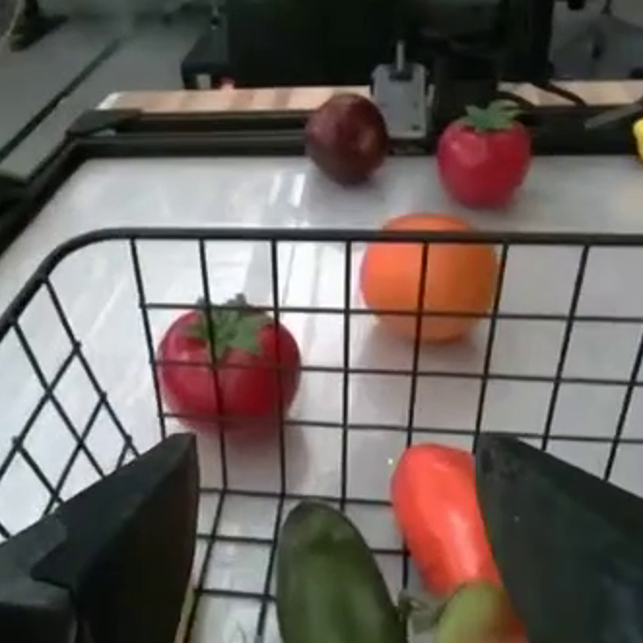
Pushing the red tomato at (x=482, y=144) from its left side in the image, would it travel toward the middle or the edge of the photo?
the edge
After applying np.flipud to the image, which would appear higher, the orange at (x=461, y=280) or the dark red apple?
the orange
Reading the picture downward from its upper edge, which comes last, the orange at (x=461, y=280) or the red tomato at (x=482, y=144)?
the orange
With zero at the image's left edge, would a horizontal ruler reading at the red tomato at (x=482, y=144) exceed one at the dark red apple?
yes
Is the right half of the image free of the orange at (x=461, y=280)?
no
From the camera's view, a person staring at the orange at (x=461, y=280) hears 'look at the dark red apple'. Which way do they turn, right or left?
left
